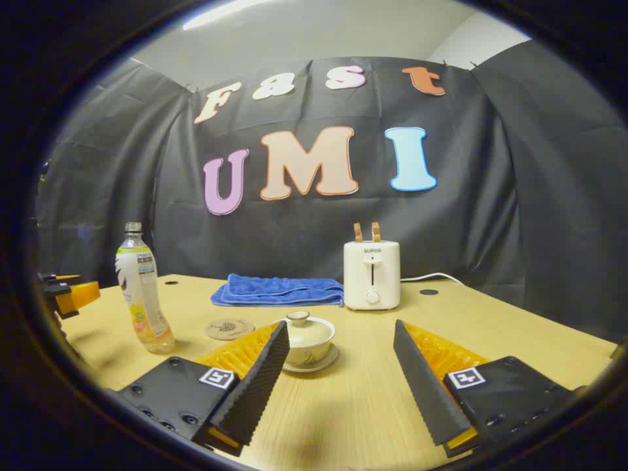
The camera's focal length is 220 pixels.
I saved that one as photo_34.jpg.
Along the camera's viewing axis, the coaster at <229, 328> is 34 centimetres out.
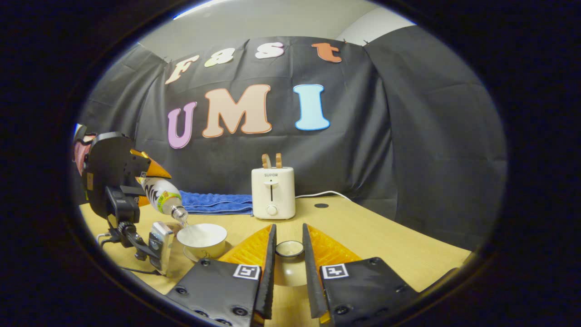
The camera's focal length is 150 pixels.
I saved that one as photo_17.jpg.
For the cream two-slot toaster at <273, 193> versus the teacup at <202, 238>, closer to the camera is the teacup.
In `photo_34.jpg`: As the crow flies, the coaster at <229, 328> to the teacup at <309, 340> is 21 centimetres.
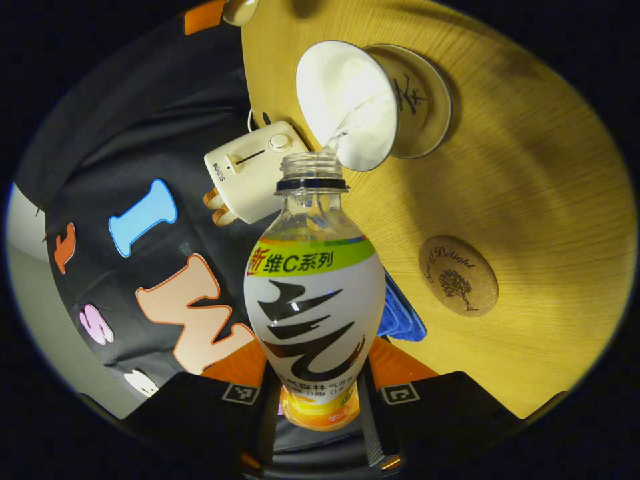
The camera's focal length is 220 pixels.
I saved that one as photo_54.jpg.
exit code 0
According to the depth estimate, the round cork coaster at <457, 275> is 18 centimetres from the camera.
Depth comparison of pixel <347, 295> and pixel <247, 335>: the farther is pixel <247, 335>.
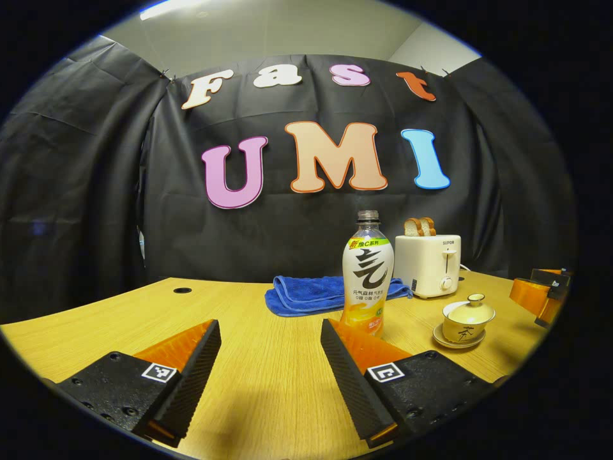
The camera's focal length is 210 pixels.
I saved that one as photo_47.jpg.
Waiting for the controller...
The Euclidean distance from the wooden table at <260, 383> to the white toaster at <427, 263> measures 44 centimetres.
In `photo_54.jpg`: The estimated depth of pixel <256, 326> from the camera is 7 centimetres.
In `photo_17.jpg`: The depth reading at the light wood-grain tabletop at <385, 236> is 25 centimetres.
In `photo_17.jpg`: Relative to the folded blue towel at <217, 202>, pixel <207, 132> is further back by 19 centimetres.
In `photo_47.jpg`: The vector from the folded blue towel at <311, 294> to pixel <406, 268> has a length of 28 centimetres.
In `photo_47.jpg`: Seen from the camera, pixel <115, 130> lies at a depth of 48 centimetres.
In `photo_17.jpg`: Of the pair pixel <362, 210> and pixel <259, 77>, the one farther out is pixel <259, 77>.
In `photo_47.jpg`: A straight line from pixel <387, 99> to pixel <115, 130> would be 124 centimetres long.
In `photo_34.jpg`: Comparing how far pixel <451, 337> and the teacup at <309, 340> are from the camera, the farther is pixel <451, 337>.
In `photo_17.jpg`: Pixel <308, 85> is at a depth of 70 centimetres.
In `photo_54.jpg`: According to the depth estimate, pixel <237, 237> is 58 centimetres from the camera.
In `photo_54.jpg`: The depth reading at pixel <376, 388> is 7 centimetres.
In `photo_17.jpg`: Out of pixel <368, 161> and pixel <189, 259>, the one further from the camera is pixel <368, 161>.
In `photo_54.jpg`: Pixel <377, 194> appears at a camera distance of 24 centimetres.
